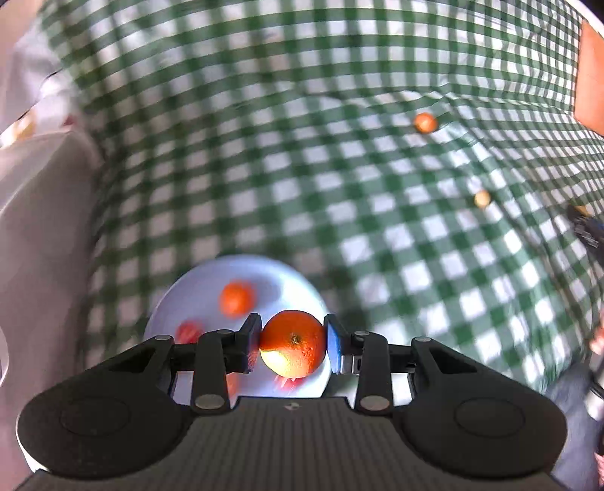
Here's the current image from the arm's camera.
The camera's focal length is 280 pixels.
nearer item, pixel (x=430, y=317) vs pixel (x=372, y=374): pixel (x=372, y=374)
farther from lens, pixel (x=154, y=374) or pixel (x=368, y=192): pixel (x=368, y=192)
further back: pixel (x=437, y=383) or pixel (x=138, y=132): pixel (x=138, y=132)
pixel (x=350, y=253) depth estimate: 335 mm
